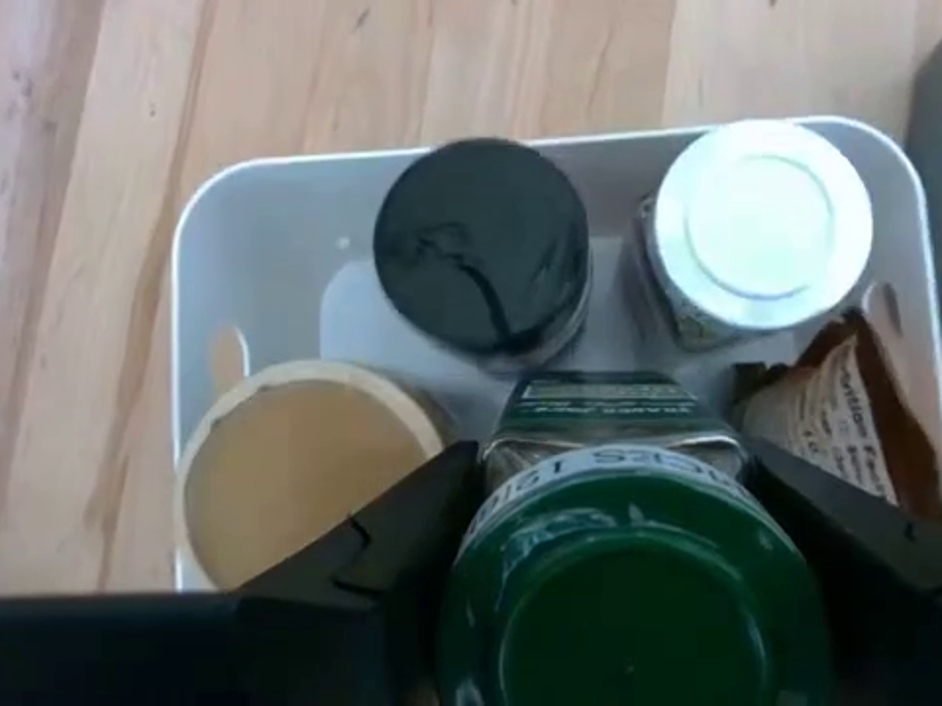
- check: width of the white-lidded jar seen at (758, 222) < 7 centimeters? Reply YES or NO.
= YES
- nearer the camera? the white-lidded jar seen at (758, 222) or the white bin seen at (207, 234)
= white-lidded jar
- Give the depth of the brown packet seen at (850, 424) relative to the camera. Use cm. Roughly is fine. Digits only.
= 14
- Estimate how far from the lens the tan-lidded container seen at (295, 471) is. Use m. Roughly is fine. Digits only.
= 0.13
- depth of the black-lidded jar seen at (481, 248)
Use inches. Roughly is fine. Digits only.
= 5
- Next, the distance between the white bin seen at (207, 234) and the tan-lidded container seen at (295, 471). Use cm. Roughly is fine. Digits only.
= 8
